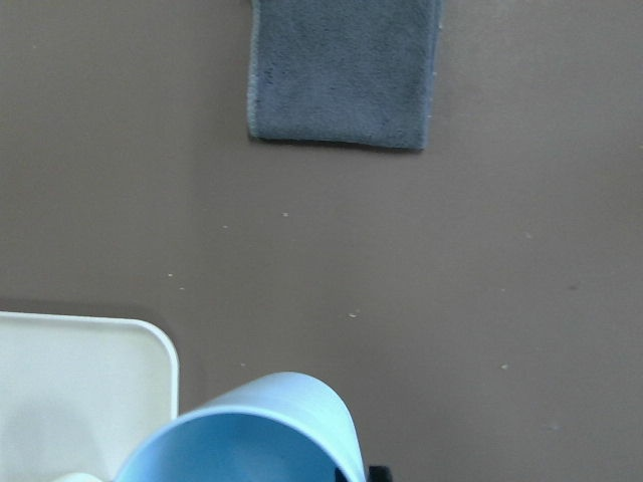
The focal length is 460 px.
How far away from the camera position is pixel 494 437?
1.023 ft

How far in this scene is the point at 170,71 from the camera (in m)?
0.340

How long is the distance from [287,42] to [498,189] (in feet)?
0.576

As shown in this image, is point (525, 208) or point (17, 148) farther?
point (17, 148)

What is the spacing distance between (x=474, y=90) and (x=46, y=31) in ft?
1.052

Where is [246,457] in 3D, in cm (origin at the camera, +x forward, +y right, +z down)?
(21.5, -3.5, 10.1)

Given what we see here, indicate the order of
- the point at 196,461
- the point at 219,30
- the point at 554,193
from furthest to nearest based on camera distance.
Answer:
the point at 219,30, the point at 554,193, the point at 196,461

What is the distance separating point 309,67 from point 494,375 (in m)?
0.243

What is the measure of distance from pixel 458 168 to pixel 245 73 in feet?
0.541

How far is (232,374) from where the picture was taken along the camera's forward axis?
0.333m

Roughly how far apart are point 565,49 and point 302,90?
177mm

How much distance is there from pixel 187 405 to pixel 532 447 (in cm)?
24.1

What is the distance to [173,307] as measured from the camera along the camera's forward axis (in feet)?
1.112

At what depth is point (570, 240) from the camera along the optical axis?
30.7 cm

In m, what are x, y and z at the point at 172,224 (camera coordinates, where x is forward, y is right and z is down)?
(0.339, -0.110, -0.011)

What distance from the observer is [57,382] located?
1.140 ft

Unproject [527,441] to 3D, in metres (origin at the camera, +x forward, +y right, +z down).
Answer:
(0.309, 0.137, 0.135)

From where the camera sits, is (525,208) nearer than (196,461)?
No

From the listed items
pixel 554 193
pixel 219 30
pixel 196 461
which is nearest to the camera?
pixel 196 461

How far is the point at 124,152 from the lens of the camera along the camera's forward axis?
34.4 centimetres

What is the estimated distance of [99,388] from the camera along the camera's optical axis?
0.343 meters

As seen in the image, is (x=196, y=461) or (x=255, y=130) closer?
(x=196, y=461)

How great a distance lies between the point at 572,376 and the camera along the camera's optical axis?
306 millimetres
